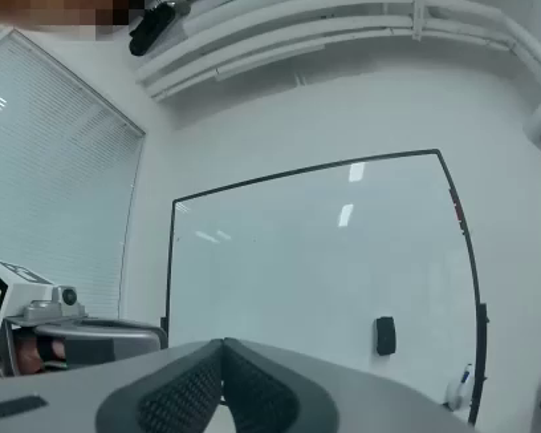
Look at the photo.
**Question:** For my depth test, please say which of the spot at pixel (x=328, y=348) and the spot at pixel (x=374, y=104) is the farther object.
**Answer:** the spot at pixel (x=374, y=104)

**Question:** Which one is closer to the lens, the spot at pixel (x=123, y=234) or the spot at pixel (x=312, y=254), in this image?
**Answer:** the spot at pixel (x=312, y=254)

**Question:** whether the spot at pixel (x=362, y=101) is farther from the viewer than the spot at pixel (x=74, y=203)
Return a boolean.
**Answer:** true

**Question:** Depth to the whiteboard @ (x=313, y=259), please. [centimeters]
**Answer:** 70.9cm

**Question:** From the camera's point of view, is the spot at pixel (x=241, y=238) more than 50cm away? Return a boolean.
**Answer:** true

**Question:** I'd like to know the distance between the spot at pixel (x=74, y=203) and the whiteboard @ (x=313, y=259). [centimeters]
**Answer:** 113.1cm

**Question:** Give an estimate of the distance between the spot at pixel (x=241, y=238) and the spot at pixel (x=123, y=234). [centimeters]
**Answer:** 75.9cm

